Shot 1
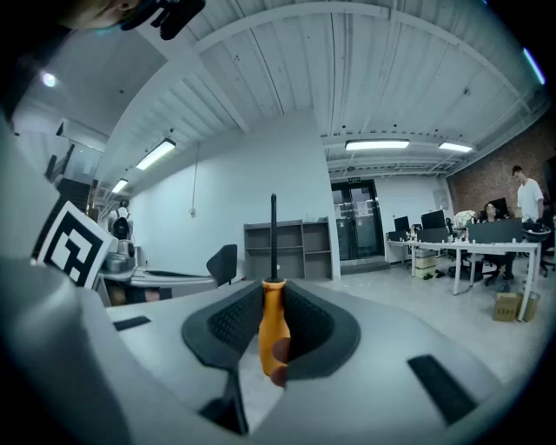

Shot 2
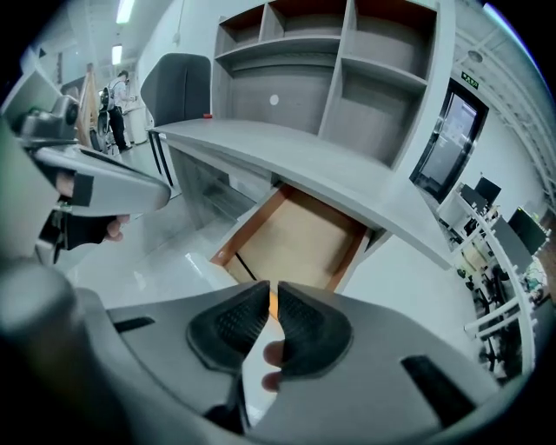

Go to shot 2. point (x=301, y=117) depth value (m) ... 0.5
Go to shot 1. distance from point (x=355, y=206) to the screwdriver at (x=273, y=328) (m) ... 4.3
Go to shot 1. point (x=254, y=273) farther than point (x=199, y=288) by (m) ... 1.3
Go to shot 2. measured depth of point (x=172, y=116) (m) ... 0.5
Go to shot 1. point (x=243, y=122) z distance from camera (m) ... 1.6
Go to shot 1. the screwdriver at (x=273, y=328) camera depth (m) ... 0.1
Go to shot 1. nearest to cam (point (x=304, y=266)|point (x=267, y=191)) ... point (x=304, y=266)
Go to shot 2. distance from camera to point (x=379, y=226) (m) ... 0.2
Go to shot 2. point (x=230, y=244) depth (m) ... 0.2
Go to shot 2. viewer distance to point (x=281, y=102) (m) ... 0.5
